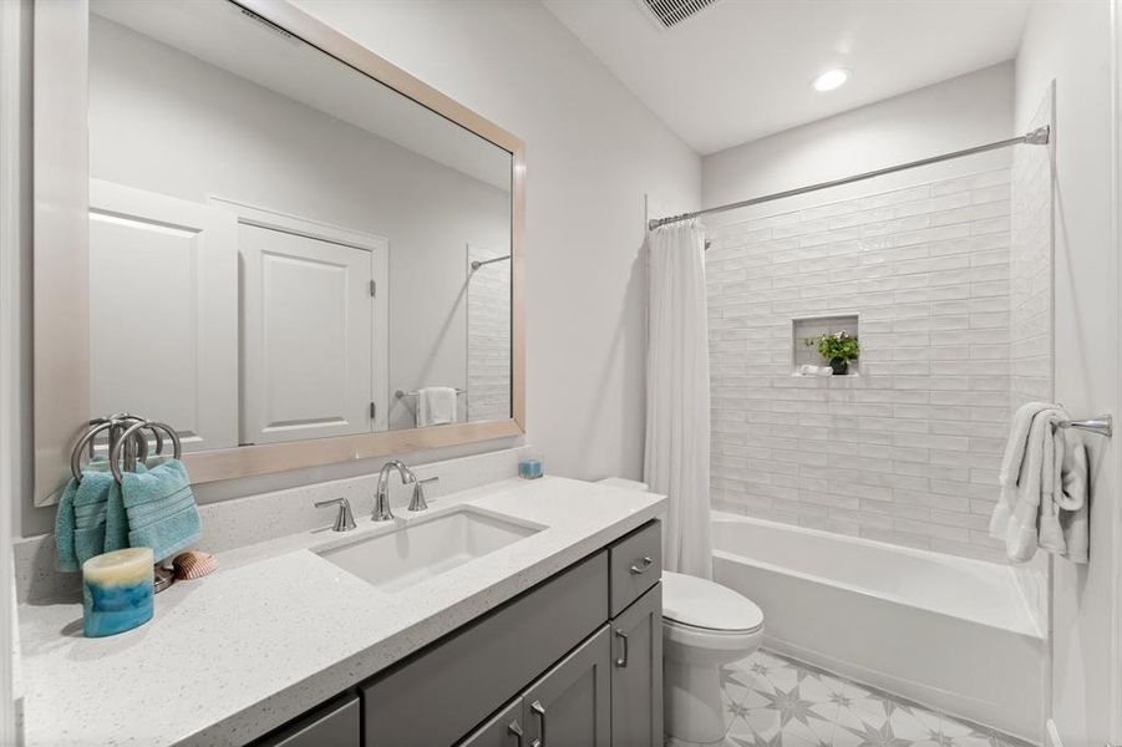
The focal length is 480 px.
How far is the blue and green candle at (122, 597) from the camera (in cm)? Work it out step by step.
Endpoints: (118, 549), (118, 634)
Physical span ≈ 12.2 cm
Span in pixels = 634 − 549 = 85 px
Depth = focal length × physical span ÷ span in pixels = 480 × 12.2 ÷ 85 = 68.9 cm
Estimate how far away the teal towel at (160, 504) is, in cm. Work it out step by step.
Endpoints: (143, 468), (169, 559)
Physical span ≈ 16.2 cm
Span in pixels = √((169 − 143)² + (559 − 468)²) = 95 px
Depth = focal length × physical span ÷ span in pixels = 480 × 16.2 ÷ 95 = 81.9 cm
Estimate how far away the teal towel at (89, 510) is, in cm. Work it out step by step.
Endpoints: (103, 461), (62, 571)
Physical span ≈ 19.1 cm
Span in pixels = √((103 − 62)² + (571 − 461)²) = 117 px
Depth = focal length × physical span ÷ span in pixels = 480 × 19.1 ÷ 117 = 78.4 cm
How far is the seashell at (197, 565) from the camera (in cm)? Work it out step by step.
Endpoints: (172, 569), (215, 559)
Physical span ≈ 8.0 cm
Span in pixels = √((215 − 172)² + (569 − 559)²) = 44 px
Depth = focal length × physical span ÷ span in pixels = 480 × 8.0 ÷ 44 = 87.3 cm
